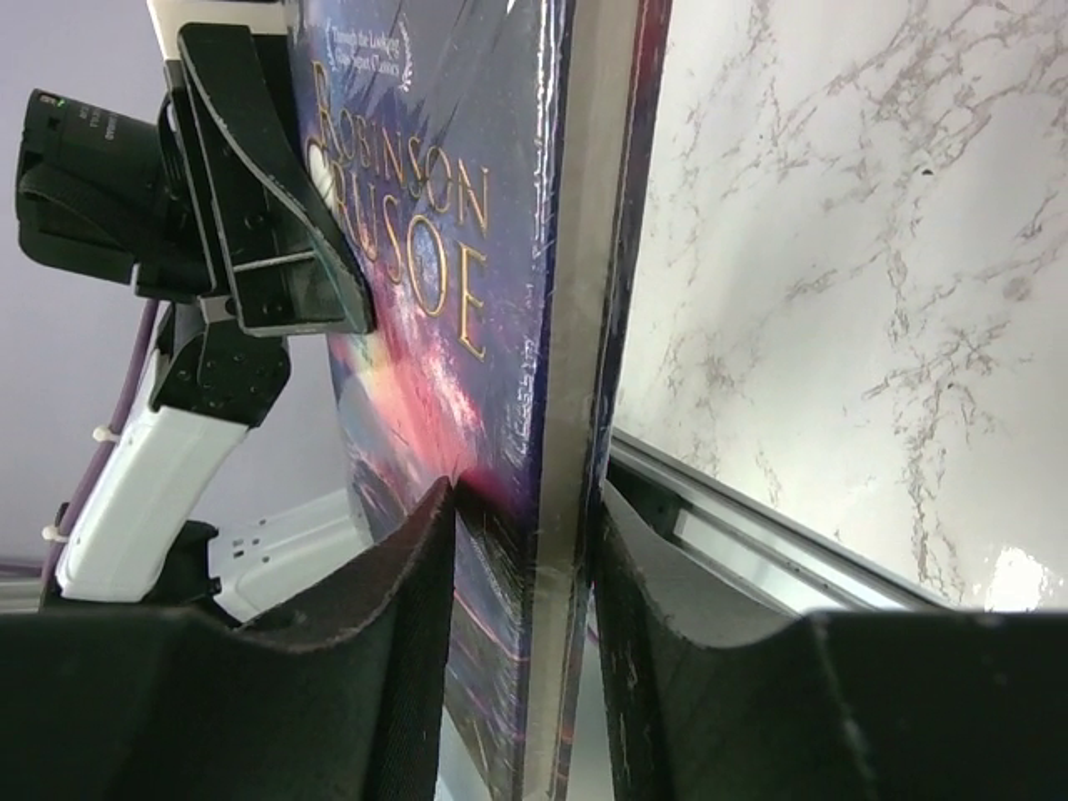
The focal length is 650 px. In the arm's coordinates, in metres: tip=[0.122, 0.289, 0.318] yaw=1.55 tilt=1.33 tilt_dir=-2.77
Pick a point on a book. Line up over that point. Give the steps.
Book: pixel (476, 134)
Spot straight below the gripper: (1063, 525)
Error right in the picture ≈ 0.047 m, ignoring height (the point only appears left of the landing spot because of the viewpoint)
Error up in the picture ≈ 0.050 m
Picture right, in the arm's axes = (cos(yaw), sin(yaw)) = (cos(1.55), sin(1.55)) = (0.021, 1.000)
Picture up, in the arm's axes = (-sin(yaw), cos(yaw)) = (-1.000, 0.021)
Move = error right * picture right + error up * picture up = 0.047 * (0.021, 1.000) + 0.050 * (-1.000, 0.021) = (-0.049, 0.048) m
New position = tip + move = (0.122, 0.289) + (-0.049, 0.048) = (0.073, 0.337) m
Distance to move = sqrt((-0.049)^2 + 0.048^2) = 0.069 m
Lined up already (within 0.02 m)? 0.069 >= 0.02, so no
